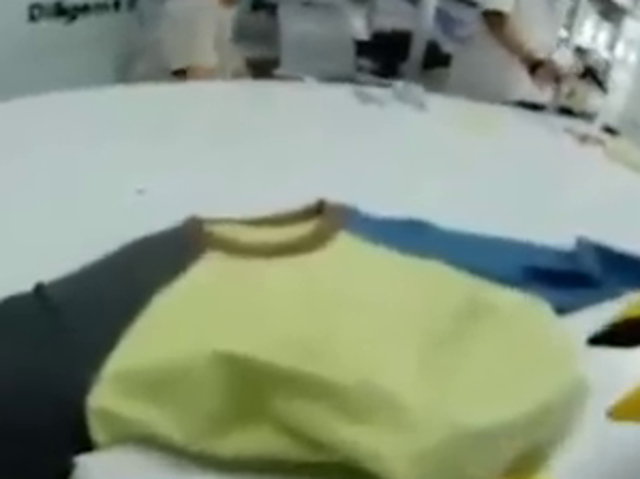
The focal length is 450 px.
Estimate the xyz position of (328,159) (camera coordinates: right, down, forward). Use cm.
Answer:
(1.2, -11.6, 65.4)

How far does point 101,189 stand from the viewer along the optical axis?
0.48 metres

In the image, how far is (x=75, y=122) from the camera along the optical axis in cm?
71.1

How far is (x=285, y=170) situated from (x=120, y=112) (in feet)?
1.33

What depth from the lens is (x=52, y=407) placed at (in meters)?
0.21

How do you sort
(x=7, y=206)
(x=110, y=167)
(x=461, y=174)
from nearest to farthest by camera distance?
(x=7, y=206) < (x=110, y=167) < (x=461, y=174)

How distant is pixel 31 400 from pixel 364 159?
0.56 meters

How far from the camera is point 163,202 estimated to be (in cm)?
46.9

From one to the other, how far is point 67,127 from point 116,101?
0.623ft

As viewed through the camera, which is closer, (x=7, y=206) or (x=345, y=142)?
(x=7, y=206)

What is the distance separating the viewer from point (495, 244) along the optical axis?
0.47 meters

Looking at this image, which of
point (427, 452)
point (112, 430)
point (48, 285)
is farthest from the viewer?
point (48, 285)

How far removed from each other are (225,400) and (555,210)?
1.967ft

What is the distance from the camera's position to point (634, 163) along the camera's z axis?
120.2 centimetres

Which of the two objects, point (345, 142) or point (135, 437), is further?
point (345, 142)

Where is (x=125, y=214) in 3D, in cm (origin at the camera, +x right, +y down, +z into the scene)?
(-19.7, -2.9, 43.3)

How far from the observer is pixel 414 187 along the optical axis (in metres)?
0.61

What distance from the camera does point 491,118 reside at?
1.20 m

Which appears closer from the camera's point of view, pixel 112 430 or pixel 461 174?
pixel 112 430

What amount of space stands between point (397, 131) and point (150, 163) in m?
0.48

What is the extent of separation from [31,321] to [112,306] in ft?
0.21

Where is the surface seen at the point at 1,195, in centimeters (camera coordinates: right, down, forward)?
(-37.8, -6.4, 44.5)

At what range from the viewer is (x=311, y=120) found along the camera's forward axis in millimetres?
835
